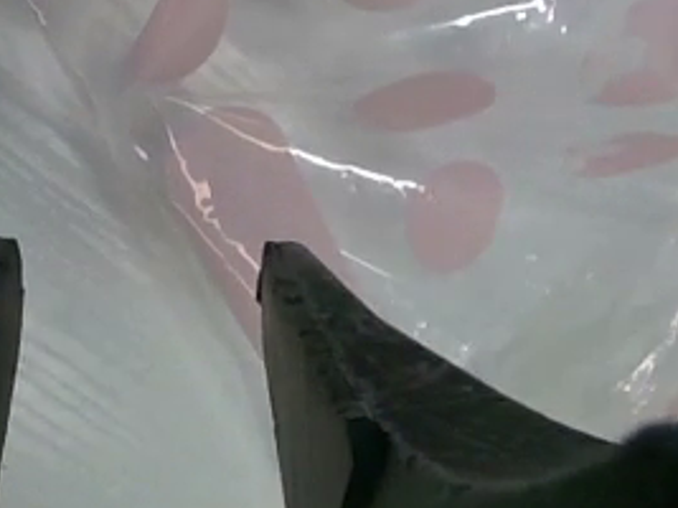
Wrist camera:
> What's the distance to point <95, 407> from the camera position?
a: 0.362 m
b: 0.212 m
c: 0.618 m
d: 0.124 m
b
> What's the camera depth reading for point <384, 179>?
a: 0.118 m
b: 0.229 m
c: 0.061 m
b
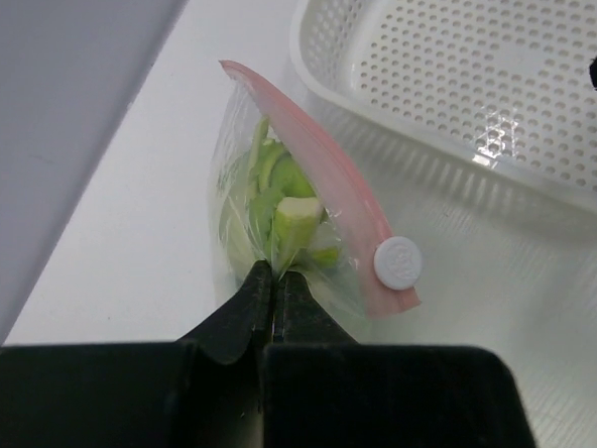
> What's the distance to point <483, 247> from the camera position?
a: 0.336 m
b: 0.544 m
a
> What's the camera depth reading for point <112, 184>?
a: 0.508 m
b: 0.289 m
a
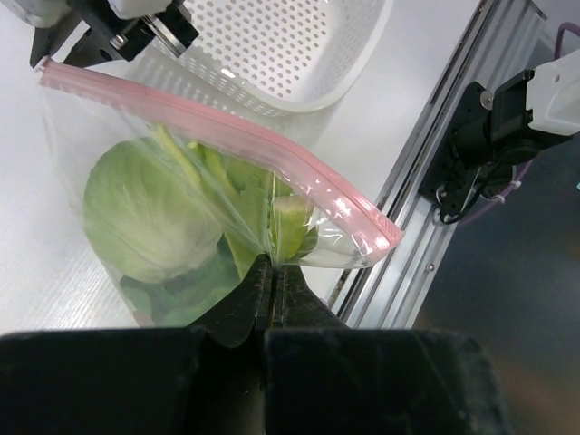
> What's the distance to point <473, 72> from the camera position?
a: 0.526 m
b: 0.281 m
a
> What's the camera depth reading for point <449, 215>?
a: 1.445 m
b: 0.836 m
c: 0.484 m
c
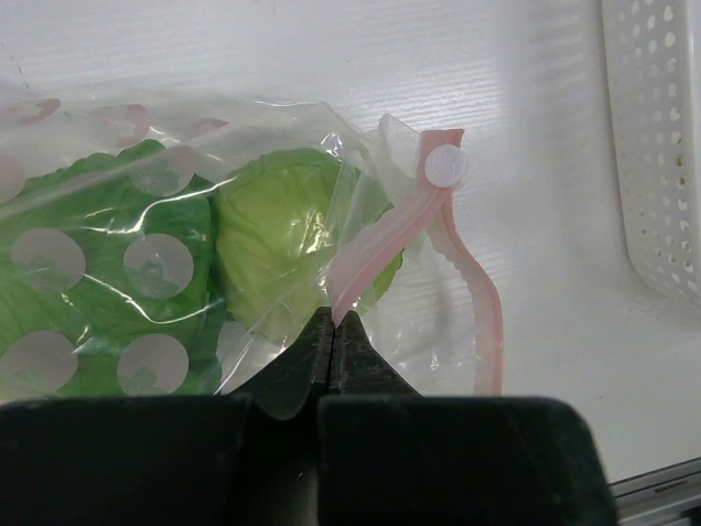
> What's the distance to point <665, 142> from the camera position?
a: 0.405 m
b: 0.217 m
b
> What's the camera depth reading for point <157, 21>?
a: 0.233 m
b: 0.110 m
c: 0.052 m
a
